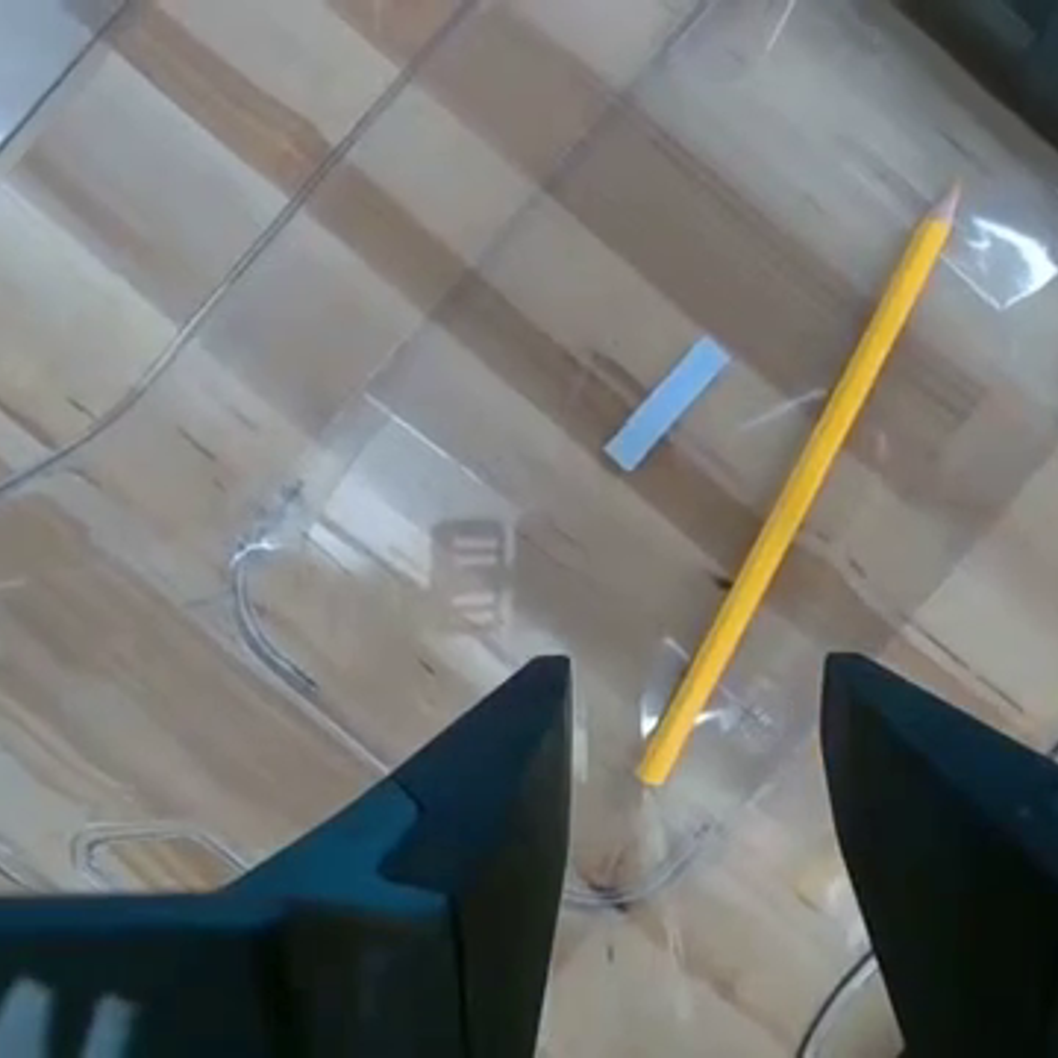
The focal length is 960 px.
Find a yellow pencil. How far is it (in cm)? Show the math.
Position in the image: (936, 230)
Edge pixels: (648, 783), (957, 185)
Size in the image = sqrt((957 - 648)^2 + (783 - 185)^2) = 673 px
Physical size: about 17.9 cm
Distance = focal length * physical size / size in the image = 960 * 17.9 / 673 = 25.5 cm
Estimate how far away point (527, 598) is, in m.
0.257
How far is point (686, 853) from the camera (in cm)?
26.2
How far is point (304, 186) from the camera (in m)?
0.249
